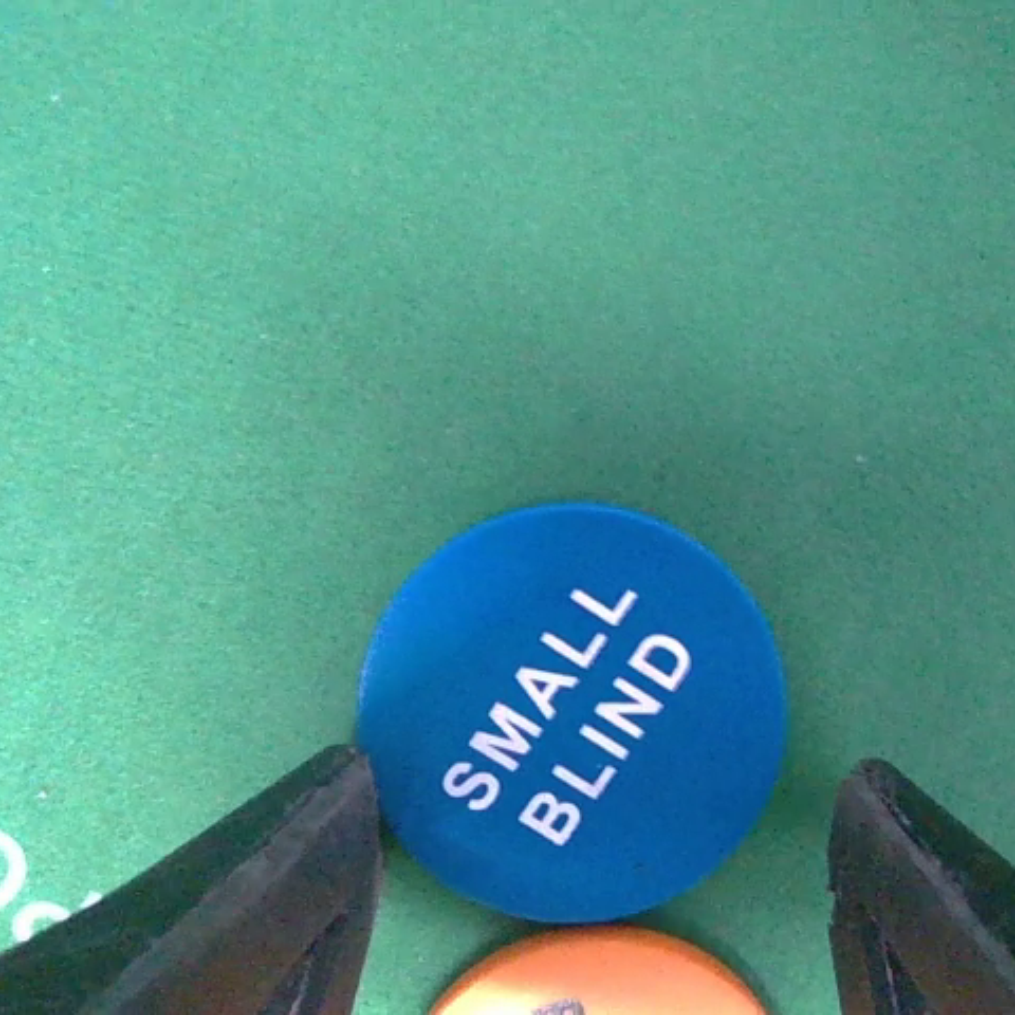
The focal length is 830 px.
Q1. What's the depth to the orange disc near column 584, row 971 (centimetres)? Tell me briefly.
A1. Close to 9.4 cm.

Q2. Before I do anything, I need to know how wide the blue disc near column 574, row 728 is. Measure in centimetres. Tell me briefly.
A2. The blue disc near column 574, row 728: about 4.6 cm.

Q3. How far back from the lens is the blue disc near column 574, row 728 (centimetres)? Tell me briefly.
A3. Somewhere near 9.0 cm.

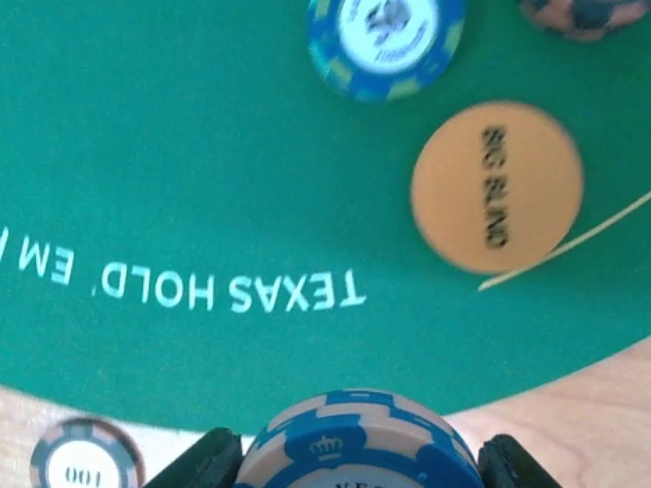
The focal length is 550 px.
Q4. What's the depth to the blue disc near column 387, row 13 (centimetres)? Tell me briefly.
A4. Close to 14.6 cm.

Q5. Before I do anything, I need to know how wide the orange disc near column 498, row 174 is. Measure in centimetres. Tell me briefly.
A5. The orange disc near column 498, row 174: about 4.9 cm.

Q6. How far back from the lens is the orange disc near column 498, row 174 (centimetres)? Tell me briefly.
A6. Somewhere near 15.8 cm.

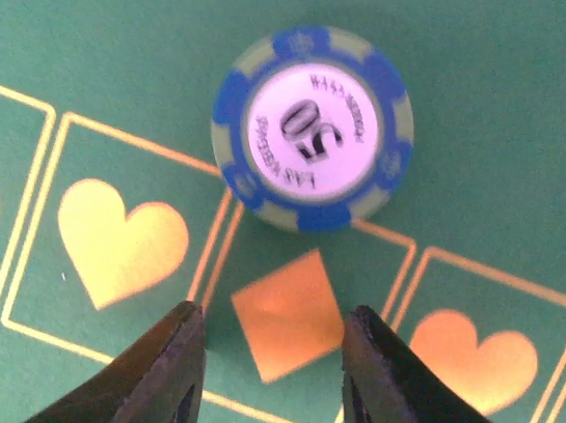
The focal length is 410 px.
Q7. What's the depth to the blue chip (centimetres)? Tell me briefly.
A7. Close to 7.9 cm.

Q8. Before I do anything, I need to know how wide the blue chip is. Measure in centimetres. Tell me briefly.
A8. The blue chip: about 4.0 cm.

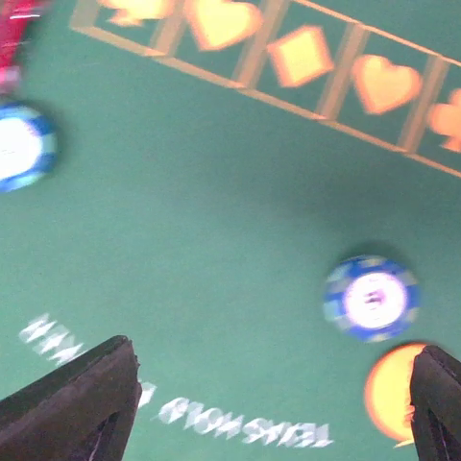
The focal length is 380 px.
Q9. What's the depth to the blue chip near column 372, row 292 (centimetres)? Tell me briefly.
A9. Close to 18.0 cm.

